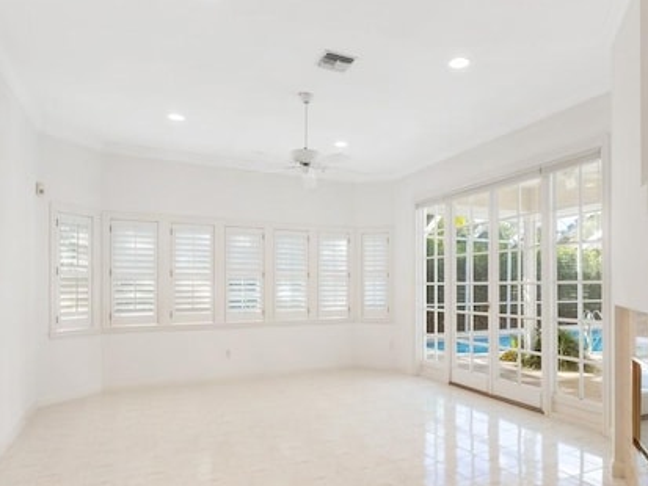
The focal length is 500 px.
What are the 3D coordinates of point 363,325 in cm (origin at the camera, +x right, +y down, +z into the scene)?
(62, 128, 762)

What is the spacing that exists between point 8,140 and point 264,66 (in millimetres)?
2201

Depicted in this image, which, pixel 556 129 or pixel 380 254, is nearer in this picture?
pixel 556 129

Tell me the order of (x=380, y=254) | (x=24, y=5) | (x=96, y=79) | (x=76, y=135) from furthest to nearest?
(x=380, y=254) > (x=76, y=135) > (x=96, y=79) > (x=24, y=5)

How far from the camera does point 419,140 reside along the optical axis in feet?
19.7

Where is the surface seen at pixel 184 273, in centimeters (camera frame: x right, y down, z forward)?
(-179, 43, 686)

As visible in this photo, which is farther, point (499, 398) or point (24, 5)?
point (499, 398)

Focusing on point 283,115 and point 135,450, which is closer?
point 135,450

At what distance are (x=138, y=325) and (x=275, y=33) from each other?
429 cm

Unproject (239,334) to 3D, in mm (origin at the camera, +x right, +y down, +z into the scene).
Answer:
(-1142, 1290, 7055)

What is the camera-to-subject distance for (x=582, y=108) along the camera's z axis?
14.3ft

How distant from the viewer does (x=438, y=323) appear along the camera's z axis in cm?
658

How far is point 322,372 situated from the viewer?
7302 mm

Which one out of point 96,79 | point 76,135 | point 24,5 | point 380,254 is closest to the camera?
point 24,5

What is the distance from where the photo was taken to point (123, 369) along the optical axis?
6.43 metres

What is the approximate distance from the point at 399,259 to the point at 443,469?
424cm

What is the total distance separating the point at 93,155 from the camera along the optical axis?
6435 millimetres

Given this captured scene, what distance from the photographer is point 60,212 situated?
597 centimetres

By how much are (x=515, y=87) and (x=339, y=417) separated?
3.50 m

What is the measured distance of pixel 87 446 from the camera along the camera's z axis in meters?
4.29

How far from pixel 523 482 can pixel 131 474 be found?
8.96ft

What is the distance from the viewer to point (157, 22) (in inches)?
142

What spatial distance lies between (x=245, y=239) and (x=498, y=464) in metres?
4.74
